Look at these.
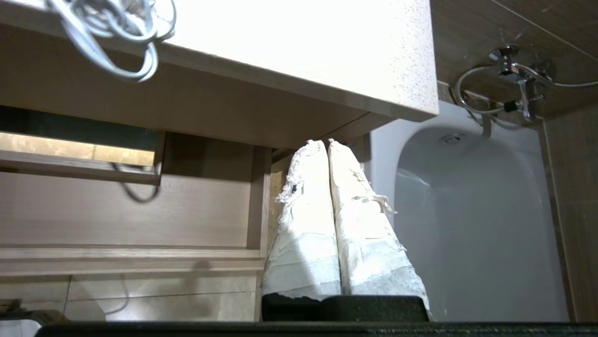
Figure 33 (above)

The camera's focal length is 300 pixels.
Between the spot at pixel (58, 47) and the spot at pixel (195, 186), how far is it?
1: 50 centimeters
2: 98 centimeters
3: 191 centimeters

1

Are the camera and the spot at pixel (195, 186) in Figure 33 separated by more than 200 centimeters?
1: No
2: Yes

1

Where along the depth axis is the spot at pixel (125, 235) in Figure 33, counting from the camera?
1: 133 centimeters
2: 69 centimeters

2

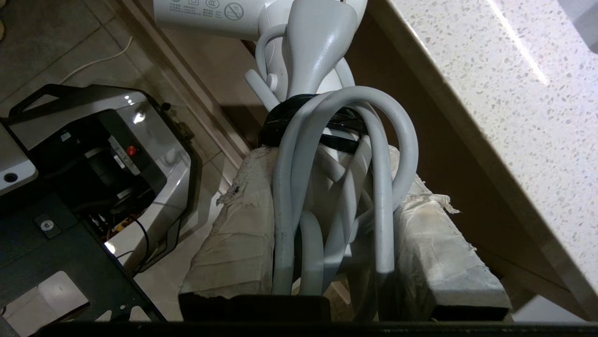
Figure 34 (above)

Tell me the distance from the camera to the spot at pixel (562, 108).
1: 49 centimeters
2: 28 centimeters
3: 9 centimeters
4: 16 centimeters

2

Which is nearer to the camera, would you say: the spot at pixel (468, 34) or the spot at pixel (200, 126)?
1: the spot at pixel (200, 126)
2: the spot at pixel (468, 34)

2

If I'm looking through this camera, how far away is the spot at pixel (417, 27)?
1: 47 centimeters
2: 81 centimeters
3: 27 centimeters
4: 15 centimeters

3

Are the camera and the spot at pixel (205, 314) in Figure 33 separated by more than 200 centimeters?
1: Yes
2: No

2

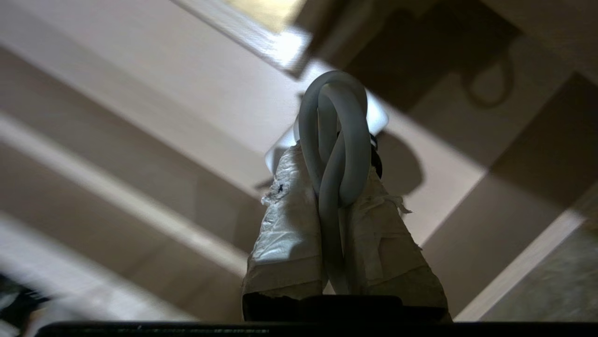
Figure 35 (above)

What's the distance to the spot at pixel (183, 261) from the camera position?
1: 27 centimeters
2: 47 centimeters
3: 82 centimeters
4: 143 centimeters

1

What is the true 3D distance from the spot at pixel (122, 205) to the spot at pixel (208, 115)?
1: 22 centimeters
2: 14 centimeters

2

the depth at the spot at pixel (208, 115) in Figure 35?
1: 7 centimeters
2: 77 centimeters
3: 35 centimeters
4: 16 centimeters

3

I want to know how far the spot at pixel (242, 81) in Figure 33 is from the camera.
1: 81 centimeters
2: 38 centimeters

2

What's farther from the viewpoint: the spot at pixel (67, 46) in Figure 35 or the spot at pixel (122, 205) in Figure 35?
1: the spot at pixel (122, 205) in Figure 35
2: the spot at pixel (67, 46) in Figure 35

2

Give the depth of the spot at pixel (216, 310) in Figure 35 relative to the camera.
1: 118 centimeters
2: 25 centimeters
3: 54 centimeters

2

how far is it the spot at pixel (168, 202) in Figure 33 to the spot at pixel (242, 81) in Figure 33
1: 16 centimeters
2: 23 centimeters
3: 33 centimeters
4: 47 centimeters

4

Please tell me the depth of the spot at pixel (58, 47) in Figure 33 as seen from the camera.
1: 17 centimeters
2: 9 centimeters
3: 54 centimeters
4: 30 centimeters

4

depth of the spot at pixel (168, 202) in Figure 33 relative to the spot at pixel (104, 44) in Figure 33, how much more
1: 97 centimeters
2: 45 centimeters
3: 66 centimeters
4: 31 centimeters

2

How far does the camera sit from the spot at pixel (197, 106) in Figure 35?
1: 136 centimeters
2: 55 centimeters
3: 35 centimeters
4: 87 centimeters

3

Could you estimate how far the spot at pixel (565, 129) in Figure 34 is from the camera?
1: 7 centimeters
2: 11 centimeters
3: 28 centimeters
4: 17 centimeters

3

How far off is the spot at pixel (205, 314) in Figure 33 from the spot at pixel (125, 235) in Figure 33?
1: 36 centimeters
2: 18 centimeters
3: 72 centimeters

1

